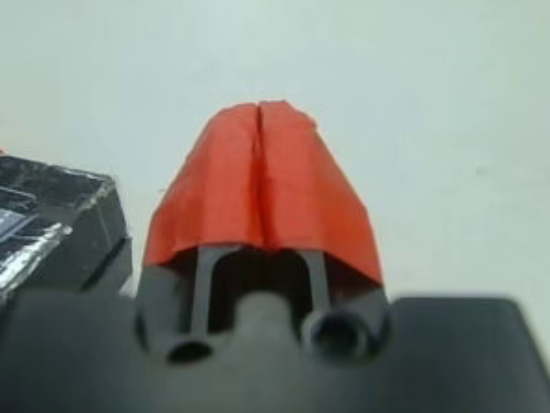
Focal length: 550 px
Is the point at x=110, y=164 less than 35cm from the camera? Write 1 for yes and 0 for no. 1
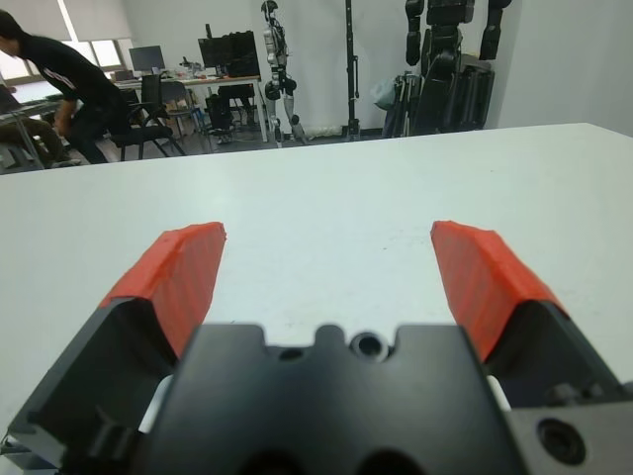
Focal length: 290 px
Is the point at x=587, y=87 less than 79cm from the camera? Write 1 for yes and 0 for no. 0
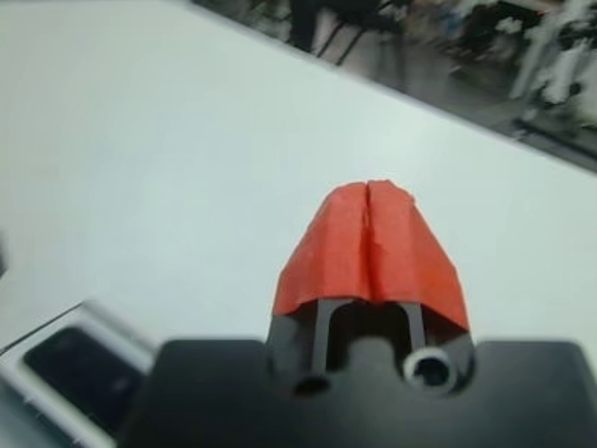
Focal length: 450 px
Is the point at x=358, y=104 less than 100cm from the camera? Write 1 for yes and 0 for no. 1
